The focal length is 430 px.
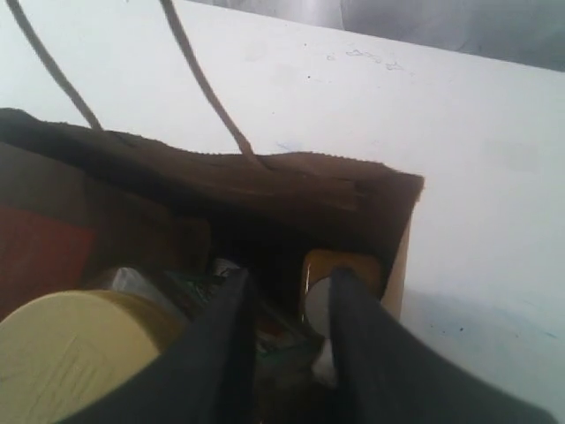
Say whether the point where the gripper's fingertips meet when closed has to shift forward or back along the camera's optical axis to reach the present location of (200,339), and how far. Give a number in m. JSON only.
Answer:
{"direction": "back", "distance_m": 0.038}

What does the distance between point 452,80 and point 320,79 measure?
14.3cm

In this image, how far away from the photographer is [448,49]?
1.861 ft

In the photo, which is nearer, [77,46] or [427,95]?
[427,95]

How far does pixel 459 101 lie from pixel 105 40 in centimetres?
44.8

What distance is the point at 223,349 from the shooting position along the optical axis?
82mm

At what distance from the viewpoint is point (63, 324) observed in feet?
0.458

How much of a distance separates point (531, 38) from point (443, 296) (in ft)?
1.090

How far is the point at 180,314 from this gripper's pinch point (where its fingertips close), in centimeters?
5.5

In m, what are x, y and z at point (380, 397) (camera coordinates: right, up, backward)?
(0.015, -0.031, -0.066)

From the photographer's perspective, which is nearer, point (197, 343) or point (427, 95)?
point (197, 343)

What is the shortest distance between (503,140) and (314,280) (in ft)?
0.938

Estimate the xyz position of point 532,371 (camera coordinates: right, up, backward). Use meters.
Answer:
(0.207, -0.146, -0.362)

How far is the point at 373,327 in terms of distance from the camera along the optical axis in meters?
0.089

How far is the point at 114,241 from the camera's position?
244 millimetres

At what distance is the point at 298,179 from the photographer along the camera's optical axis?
19.2cm

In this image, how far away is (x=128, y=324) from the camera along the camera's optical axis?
137 millimetres

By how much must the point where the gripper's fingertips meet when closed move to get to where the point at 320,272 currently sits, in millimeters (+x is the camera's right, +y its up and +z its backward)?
(26, -18, -157)

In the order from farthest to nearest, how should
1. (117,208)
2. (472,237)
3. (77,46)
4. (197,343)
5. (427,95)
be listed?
(77,46) → (427,95) → (472,237) → (117,208) → (197,343)

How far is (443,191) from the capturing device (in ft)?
1.416

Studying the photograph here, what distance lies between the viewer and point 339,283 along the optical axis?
0.370ft

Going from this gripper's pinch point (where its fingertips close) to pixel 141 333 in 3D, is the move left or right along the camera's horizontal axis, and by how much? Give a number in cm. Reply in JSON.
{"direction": "left", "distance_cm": 4.3}

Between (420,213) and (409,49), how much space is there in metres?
0.198

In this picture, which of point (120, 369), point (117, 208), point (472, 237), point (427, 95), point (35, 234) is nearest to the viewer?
point (120, 369)

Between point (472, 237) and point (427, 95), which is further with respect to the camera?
point (427, 95)

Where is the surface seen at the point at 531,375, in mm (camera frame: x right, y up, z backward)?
(206, -149, -361)

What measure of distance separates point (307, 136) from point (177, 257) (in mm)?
233
